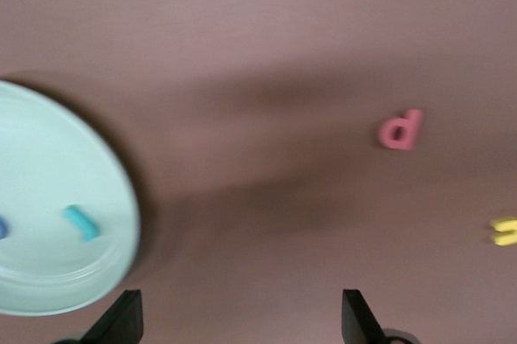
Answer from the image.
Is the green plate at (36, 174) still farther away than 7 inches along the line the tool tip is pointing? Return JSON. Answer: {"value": false}
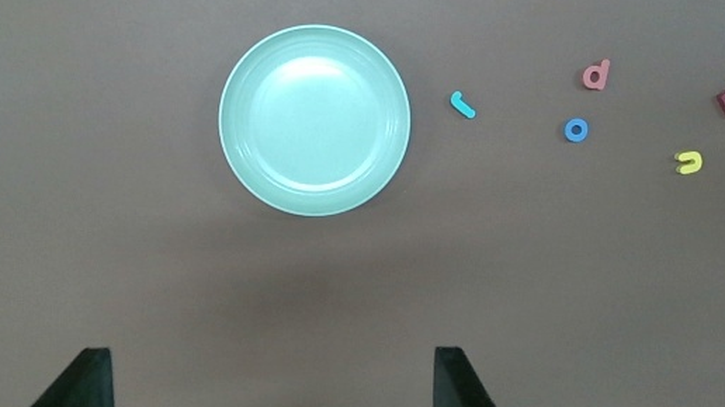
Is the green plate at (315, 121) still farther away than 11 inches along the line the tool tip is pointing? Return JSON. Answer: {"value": true}
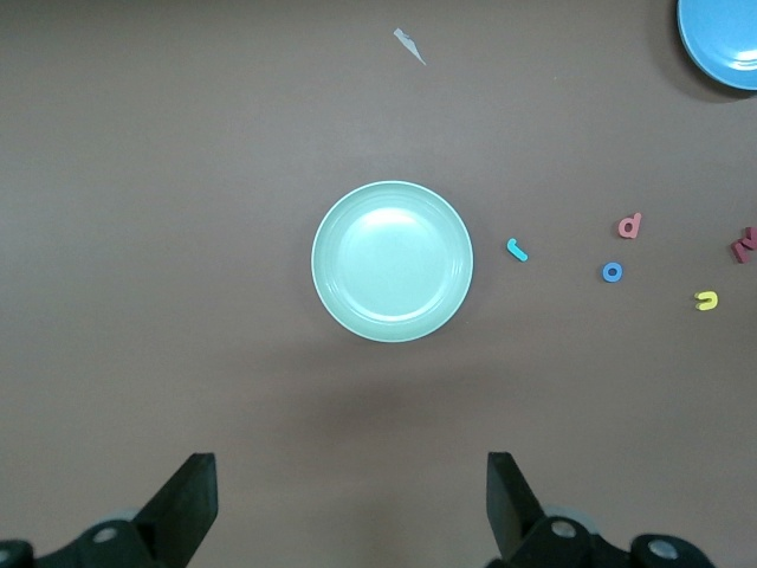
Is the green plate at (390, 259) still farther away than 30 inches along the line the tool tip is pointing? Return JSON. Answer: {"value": false}
